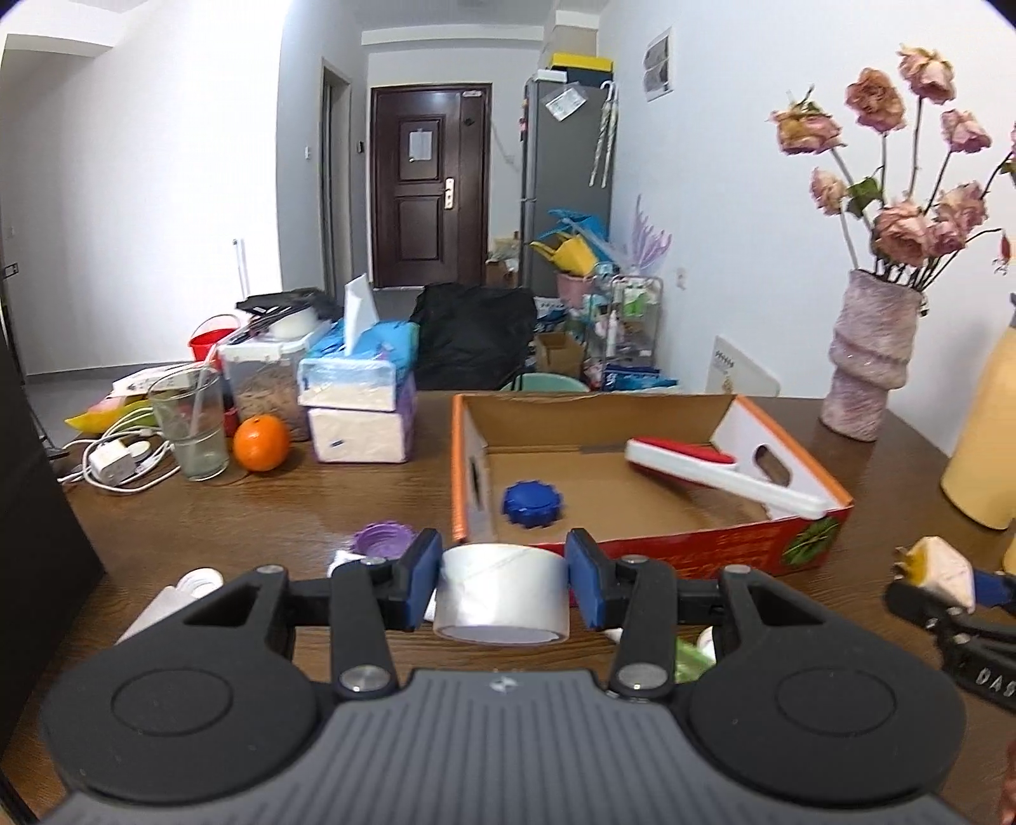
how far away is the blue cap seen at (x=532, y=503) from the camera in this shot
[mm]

Approximately 415 millimetres.

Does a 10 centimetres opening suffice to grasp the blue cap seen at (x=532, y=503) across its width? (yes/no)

Yes

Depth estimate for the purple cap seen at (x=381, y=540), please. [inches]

About 14.6 inches from the camera.

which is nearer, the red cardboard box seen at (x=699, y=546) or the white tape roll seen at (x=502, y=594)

The nearer one is the white tape roll.

